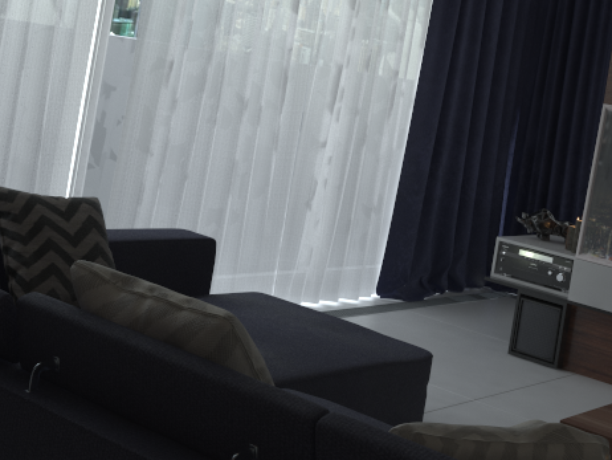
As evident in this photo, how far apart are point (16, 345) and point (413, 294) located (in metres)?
4.07

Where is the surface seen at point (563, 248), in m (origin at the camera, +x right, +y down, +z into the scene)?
(1.21, 0.08, 5.57)

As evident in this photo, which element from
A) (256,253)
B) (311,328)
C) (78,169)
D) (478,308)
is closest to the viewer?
(311,328)

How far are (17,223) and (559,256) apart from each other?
2.81 meters

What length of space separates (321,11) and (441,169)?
4.70 ft

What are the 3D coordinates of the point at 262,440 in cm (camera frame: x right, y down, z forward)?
(-7, 36, 215)

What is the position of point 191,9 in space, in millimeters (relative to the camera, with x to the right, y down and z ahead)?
(-474, -900, 4760)

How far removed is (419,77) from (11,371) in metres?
3.92

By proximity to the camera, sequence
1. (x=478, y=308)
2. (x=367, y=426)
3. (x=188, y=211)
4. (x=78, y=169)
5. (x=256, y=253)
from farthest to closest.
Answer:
(x=478, y=308) → (x=256, y=253) → (x=188, y=211) → (x=78, y=169) → (x=367, y=426)

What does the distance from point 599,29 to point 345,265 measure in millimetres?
2185

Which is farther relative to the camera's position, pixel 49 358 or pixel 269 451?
pixel 49 358

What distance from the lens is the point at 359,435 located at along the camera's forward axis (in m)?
2.01

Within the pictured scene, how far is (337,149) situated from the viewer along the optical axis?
5.78 metres

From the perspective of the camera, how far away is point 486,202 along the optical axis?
6.90 meters

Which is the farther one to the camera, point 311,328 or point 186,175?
point 186,175

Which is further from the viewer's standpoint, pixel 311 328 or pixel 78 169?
pixel 78 169

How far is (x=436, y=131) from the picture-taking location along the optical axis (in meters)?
6.44

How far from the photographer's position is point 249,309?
409 centimetres

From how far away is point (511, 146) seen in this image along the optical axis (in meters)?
7.11

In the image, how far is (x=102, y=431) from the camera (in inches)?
91.0

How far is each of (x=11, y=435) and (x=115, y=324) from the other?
0.99 feet

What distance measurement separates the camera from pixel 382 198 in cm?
615

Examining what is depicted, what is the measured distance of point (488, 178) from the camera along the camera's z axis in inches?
270
